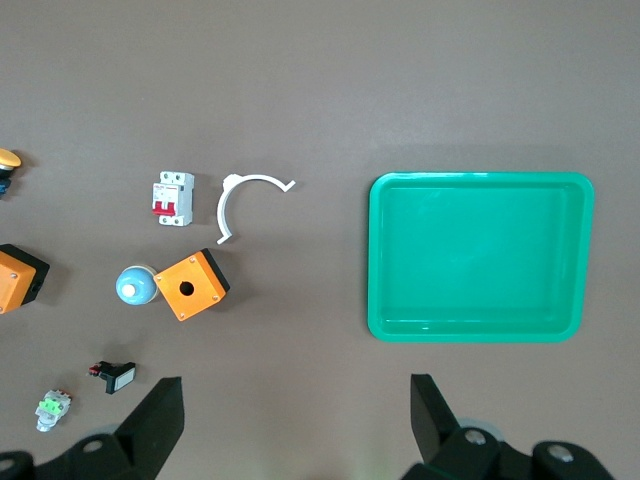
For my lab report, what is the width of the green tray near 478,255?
About 33.0 cm.
